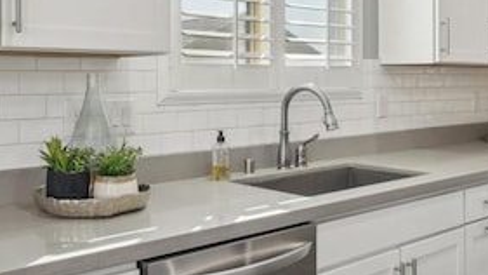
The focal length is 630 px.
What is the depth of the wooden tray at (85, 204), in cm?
172.0
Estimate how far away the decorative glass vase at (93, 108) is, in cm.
195.3
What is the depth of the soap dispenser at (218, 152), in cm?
241.0
